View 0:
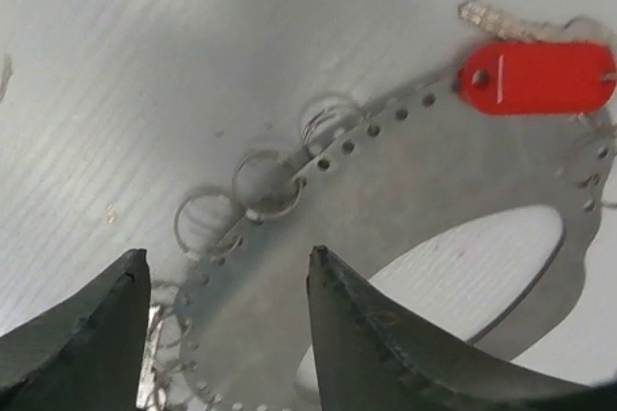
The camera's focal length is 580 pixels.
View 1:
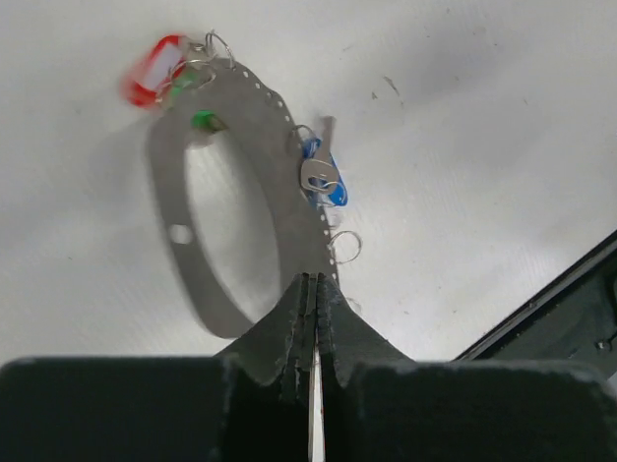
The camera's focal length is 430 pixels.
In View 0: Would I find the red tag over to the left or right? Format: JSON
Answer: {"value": "right"}
